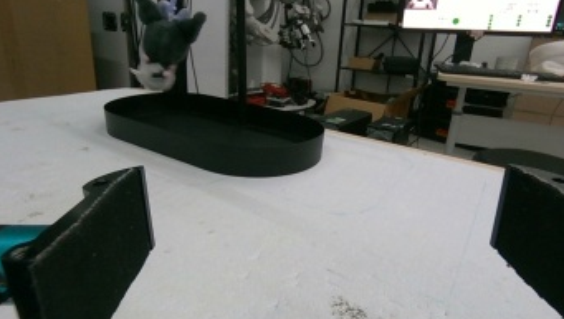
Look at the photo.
Input: How long would a straight line from the surface at (202, 43) to the surface at (401, 197) be? Use m.
Output: 2.091
Input: Is the camera more than 0.3 meters away from the surface at (430, 161)?
Output: yes
Input: Which lies at a shorter distance from the camera: the surface at (505, 71) or the surface at (272, 179)?
Output: surface at (272, 179)
Input: Please tell me the depth of the surface at (202, 43) as seen from the camera. Use m.
Output: 2.180
Input: Distance of the surface at (401, 197) from the lens? Use m.
Output: 0.310
Input: What's the distance from my viewpoint to the surface at (334, 81)? Use m.
Output: 3.448
